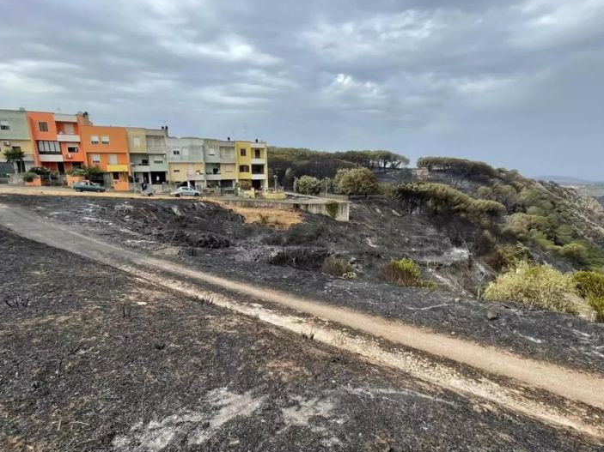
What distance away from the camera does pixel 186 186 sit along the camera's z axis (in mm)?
48283

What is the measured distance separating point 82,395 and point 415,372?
173 inches

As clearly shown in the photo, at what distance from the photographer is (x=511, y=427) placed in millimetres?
3441

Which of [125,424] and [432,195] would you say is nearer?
[125,424]

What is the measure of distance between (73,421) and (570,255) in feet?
180

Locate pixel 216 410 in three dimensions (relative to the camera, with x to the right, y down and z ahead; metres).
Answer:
(-0.87, 1.91, 3.34)

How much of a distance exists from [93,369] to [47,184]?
42.3 metres

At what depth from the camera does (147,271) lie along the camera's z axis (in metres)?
10.0

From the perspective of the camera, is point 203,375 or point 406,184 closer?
point 203,375

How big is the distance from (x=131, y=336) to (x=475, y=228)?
1974 inches

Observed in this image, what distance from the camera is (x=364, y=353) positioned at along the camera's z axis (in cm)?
560

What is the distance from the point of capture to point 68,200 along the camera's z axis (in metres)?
22.4

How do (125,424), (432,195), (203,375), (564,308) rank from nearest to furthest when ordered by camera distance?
(125,424) → (203,375) → (564,308) → (432,195)

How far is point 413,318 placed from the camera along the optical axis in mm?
7170

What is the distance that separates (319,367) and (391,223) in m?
40.8

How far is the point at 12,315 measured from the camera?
17.4ft

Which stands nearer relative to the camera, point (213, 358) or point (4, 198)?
point (213, 358)

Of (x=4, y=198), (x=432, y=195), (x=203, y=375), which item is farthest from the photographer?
(x=432, y=195)

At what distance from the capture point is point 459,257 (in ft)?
94.3

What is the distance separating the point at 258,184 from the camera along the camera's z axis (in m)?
55.9

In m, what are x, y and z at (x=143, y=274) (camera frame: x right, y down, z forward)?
(-4.54, 1.45, 9.65)

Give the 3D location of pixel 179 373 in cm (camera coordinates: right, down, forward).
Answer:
(-150, 183, 403)

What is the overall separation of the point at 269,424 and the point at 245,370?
1111mm
